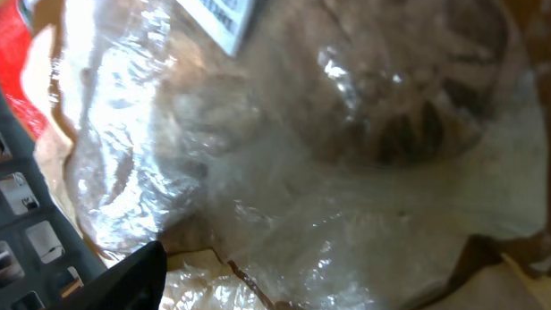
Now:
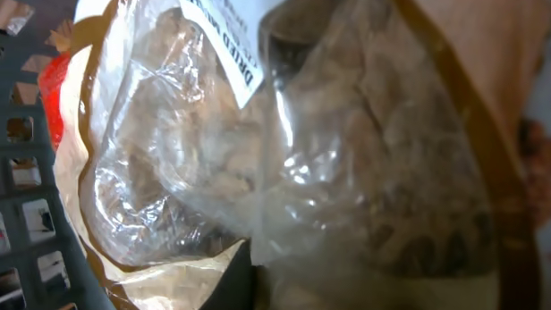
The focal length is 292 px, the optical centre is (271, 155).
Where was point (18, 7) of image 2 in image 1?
out of view
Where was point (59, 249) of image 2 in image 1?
[45, 219]
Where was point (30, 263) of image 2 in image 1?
[20, 237]
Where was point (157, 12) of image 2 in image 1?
out of view
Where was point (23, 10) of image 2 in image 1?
out of view
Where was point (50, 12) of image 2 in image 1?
out of view
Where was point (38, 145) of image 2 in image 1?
out of view
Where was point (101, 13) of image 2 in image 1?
out of view
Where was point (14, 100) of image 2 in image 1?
out of view
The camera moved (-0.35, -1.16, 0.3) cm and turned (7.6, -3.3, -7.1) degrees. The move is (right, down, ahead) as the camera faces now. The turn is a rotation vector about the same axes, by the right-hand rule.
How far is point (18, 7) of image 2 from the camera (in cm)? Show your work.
Match in image 1: out of view, so can't triangulate
Depth ≈ 11.7 cm
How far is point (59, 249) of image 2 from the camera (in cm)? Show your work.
Match in image 1: (45, 219)
Lens distortion: small
Without the rotation = (45, 219) rotated by (-7.6, 3.3, 7.1) degrees = (56, 230)
Parallax in y = 230 - 249 = -19 px
Pixels from centre = 230 - 155 = 75 px
Depth = (focal length · move down - pixels from centre · move ahead) / parallax = (292 · (-1.16) - 75 · 0.3) / (-19) = (-338.72 - 22.5) / (-19) = -361.22 / (-19) = 19.0 cm
